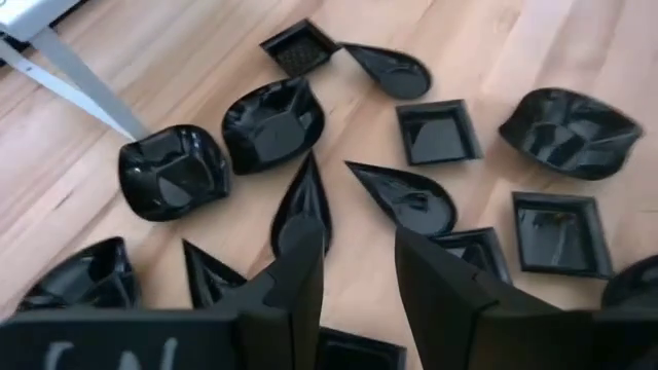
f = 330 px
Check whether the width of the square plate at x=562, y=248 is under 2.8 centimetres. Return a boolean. false
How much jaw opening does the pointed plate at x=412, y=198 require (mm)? 41 millimetres
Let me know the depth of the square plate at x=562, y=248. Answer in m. 0.250 metres
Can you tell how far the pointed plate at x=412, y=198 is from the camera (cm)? 26.6 centimetres
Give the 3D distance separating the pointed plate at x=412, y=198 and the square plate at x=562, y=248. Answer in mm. 118 millimetres
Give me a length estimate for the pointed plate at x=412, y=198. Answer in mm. 81 millimetres
